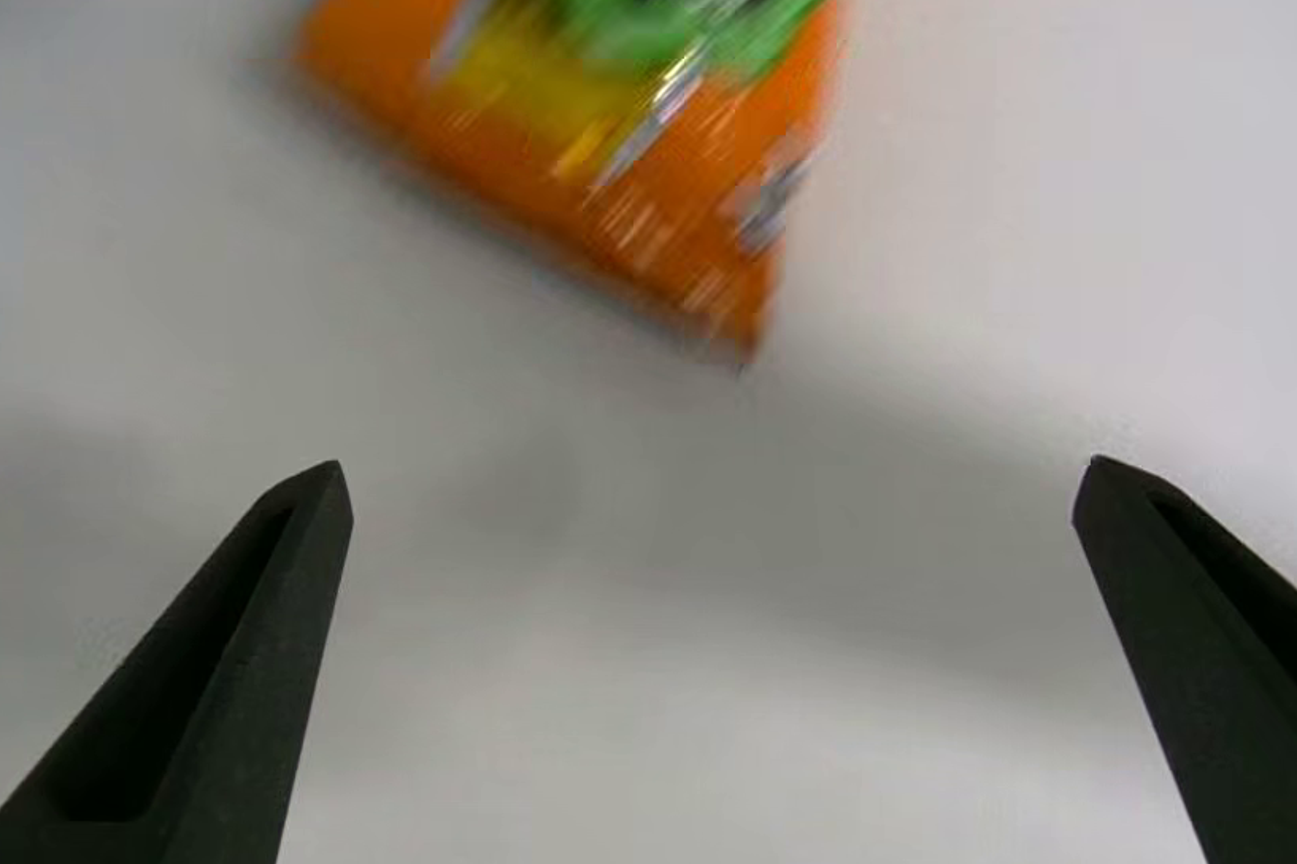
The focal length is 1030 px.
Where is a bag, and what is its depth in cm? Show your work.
Pixel: (600, 116)
Edge pixels: (305, 20), (806, 163)
Apparent span = sqrt((806 - 305)**2 + (163 - 20)**2) = 521 px
Physical span ~ 10.7 cm
Depth = focal length * physical span / apparent span = 1030 * 10.7 / 521 = 21.2 cm
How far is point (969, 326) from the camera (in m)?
0.240
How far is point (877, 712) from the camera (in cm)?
24.0
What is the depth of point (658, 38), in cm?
20.9
